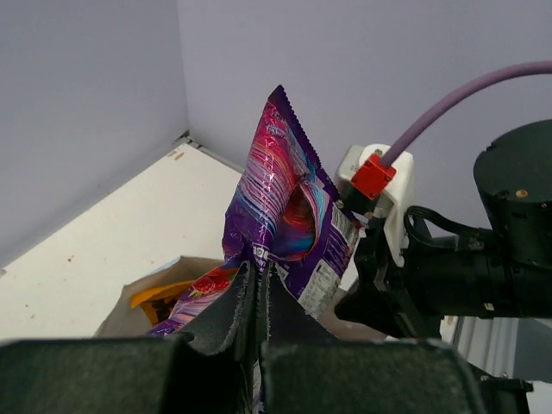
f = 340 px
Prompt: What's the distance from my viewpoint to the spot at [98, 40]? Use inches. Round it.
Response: The depth of the spot at [98, 40] is 22 in.

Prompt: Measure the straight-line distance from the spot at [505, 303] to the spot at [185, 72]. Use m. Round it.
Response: The Euclidean distance from the spot at [505, 303] to the spot at [185, 72] measures 0.76 m.

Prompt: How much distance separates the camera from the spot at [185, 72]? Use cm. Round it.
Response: Seen from the camera, the spot at [185, 72] lies at a depth of 76 cm.

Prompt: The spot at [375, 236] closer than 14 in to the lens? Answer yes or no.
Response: Yes.

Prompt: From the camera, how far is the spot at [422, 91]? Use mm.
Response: The spot at [422, 91] appears at a camera distance of 531 mm.

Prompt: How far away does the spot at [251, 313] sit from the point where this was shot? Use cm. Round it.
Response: The range from the camera to the spot at [251, 313] is 9 cm.

